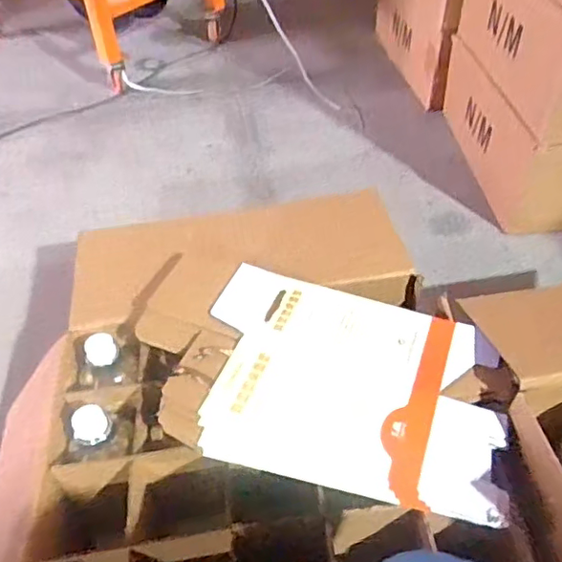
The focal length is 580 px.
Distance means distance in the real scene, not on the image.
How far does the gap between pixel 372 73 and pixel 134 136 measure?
787mm

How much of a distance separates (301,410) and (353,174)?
3.162 ft

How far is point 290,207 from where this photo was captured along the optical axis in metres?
1.05

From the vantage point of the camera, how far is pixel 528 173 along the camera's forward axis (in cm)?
134.7

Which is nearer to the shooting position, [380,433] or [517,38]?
[380,433]

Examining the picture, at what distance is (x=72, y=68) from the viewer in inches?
82.80

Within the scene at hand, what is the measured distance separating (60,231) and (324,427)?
0.98 meters

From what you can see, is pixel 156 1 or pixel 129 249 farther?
pixel 156 1

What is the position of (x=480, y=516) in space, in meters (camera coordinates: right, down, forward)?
(0.232, 0.275, 0.681)

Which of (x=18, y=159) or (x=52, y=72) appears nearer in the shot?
(x=18, y=159)

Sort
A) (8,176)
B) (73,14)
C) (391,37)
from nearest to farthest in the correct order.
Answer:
(8,176), (391,37), (73,14)

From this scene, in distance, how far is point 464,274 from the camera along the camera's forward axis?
4.719 ft

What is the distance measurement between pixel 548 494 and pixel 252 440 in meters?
0.36

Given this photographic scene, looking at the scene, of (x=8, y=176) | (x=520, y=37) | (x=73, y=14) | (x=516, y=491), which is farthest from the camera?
(x=73, y=14)

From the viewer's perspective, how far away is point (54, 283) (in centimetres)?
137.0

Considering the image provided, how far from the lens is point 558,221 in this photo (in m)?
1.38

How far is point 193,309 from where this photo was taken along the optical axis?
0.91 m

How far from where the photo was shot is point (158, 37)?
2144 millimetres

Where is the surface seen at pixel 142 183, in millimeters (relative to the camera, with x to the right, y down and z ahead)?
(-388, -275, 1641)

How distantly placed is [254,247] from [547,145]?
713 millimetres

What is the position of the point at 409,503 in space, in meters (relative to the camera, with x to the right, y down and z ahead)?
(0.158, 0.273, 0.717)

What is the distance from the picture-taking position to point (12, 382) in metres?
1.18

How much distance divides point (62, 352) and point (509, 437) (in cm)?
68.9
